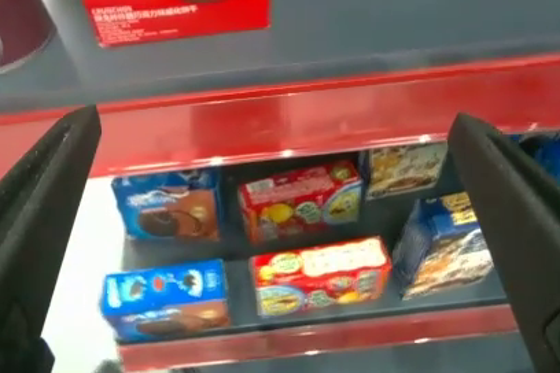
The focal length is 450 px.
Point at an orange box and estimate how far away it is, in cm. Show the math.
Pixel: (313, 277)
Endpoints: (255, 287), (391, 266)
Span in the image = sqrt((391 - 255)^2 + (287 - 266)^2) = 138 px
Physical span ≈ 13.9 cm
Distance = focal length * physical span / span in the image = 450 * 13.9 / 138 = 45.3 cm
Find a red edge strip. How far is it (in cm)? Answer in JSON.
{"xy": [468, 322], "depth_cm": 49.9}
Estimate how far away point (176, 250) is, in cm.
55.6
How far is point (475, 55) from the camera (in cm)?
21.3
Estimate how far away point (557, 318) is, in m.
0.083
